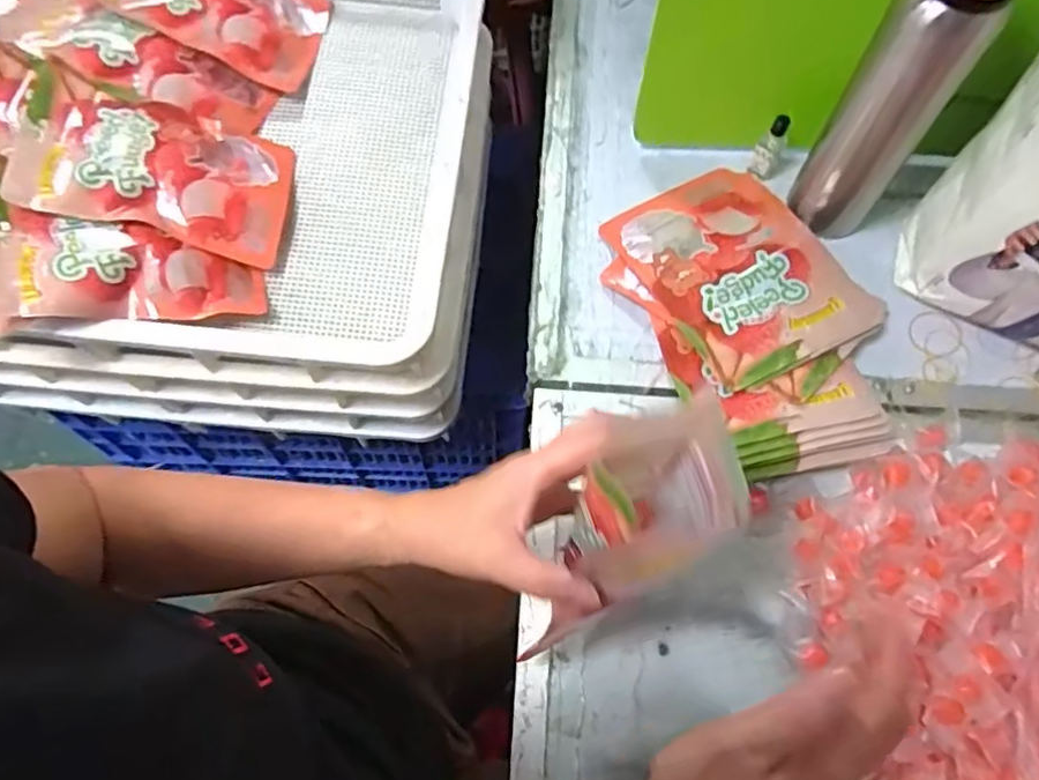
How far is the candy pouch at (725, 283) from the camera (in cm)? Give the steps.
Edges: (668, 190), (799, 367)
Actual size: about 20.6 cm
Apparent size = sqrt((799 - 668)^2 + (367 - 190)^2) = 220 px
Focal length: about 670 px
Distance from the camera = focal length * actual size / apparent size = 670 * 20.6 / 220 = 62.7 cm
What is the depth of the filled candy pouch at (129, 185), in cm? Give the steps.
Edges: (14, 141), (289, 215)
Actual size: about 26.8 cm
Apparent size = sqrt((289 - 14)^2 + (215 - 141)^2) = 285 px
Distance from the camera = focal length * actual size / apparent size = 670 * 26.8 / 285 = 63.0 cm
